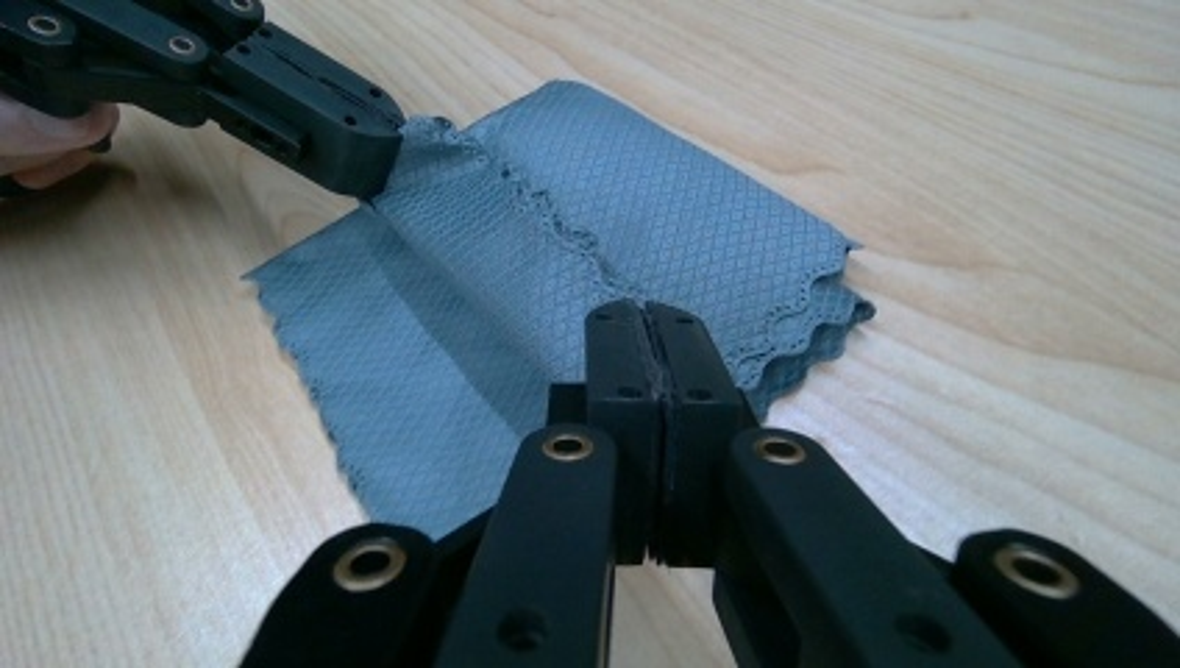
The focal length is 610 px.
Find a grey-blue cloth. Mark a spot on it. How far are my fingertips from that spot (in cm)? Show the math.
Where the fingertips would meet: pixel (636, 369), depth ≈ 11.2 cm
Grey-blue cloth: pixel (552, 212), depth ≈ 13.2 cm
Forward = object depth - fingertip depth = 13.2 - 11.2 = 2.0 cm
Right of the fingertips ≈ -1.7 cm
Down from the fingertips ≈ -3.3 cm
Straight-line distance = √(forward² + right² + down²) = √(2.0² + (-1.7)² + (-3.3)²) = 4.2 cm
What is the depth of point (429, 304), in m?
0.162
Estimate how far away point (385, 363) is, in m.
0.150
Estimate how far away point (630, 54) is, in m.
0.221
